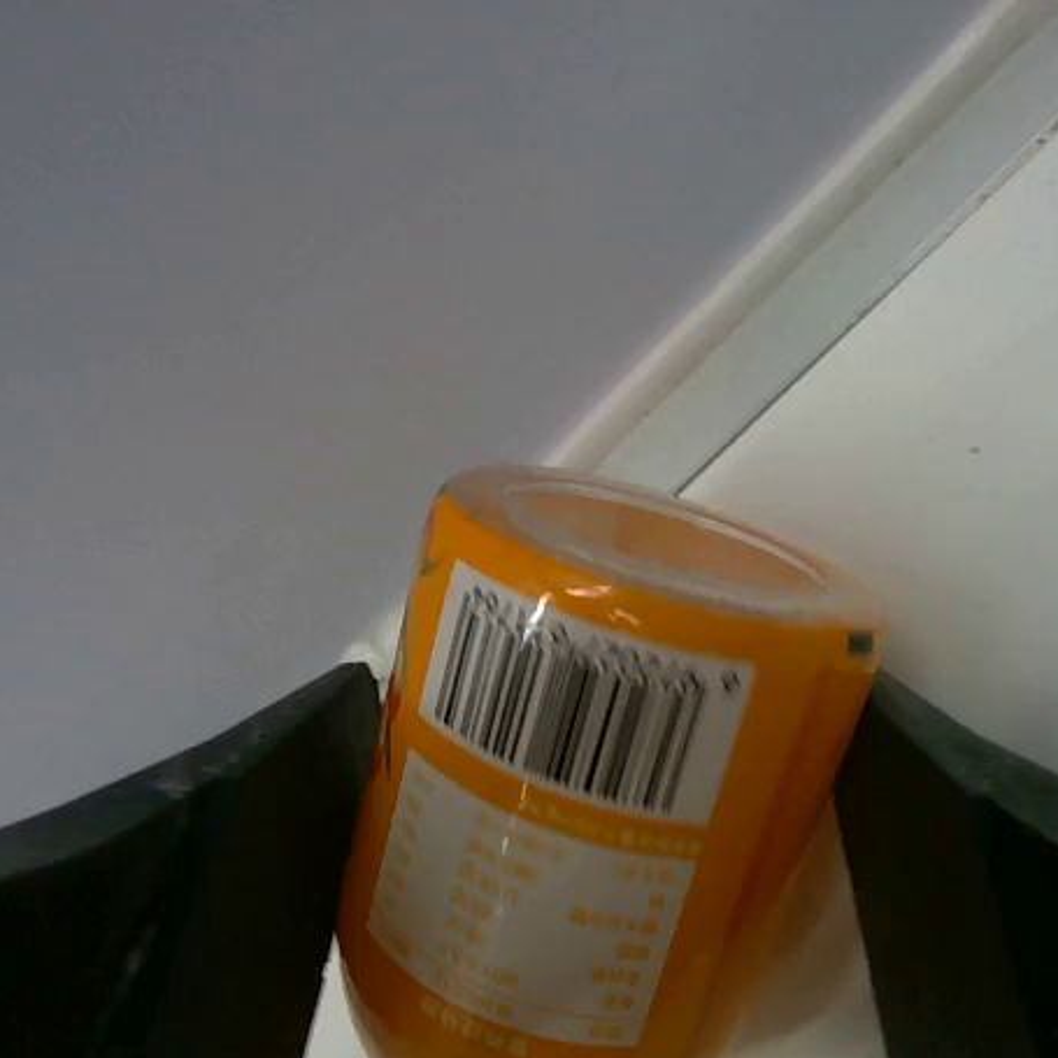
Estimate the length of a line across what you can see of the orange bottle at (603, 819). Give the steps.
True size ≈ 5.2 cm
Opposite edges: (378, 765), (794, 866)
Size in pixels = √((794 − 378)² + (866 − 765)²) = 428 px
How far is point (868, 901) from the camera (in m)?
0.126
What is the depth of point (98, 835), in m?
0.081
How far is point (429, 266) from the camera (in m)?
0.174
